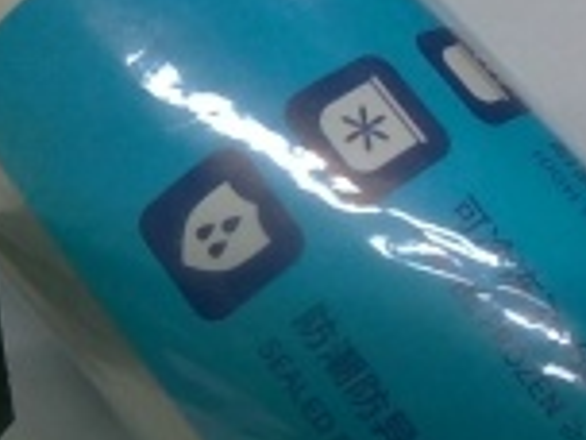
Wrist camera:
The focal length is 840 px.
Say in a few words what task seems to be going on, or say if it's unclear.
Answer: Unclear; perhaps handling a printed package
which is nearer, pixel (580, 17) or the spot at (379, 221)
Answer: The spot at (379, 221)
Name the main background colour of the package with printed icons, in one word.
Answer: Blue
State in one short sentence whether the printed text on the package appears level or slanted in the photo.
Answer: The printed text appears slanted.
